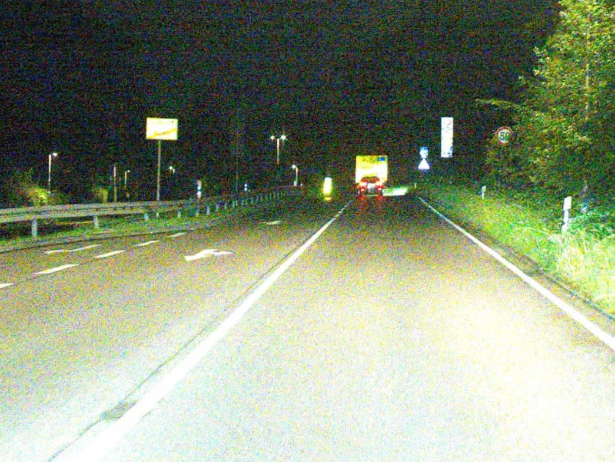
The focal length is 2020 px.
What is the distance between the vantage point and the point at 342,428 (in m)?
11.9

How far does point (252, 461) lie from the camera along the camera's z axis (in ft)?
34.4

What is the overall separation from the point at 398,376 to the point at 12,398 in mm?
3008

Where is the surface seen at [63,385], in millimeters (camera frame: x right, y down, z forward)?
(-1708, 1073, 14211)

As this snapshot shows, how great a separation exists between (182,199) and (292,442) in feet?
151

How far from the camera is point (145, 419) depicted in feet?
40.2

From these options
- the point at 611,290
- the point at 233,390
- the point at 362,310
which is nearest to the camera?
the point at 233,390

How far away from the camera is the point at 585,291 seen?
79.2ft

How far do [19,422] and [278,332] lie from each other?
6967 mm

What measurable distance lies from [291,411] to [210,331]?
6.44 meters

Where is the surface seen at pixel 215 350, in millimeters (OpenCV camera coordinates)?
(-772, 995, 17036)

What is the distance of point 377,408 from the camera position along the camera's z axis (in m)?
12.9

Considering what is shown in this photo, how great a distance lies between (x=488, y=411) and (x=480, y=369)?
2560mm

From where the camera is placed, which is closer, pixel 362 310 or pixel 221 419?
pixel 221 419

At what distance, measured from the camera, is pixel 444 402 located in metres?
13.2

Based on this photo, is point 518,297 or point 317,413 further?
point 518,297

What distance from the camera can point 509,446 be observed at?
11.1 m

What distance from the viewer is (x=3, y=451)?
1083 cm

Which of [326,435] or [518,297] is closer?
[326,435]

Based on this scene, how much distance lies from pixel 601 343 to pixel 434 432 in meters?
6.04

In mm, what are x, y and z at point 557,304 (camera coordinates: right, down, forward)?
(2797, 811, 22462)

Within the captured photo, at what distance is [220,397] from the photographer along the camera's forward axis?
13.4 meters

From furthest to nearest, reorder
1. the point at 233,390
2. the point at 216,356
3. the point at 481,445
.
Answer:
the point at 216,356
the point at 233,390
the point at 481,445
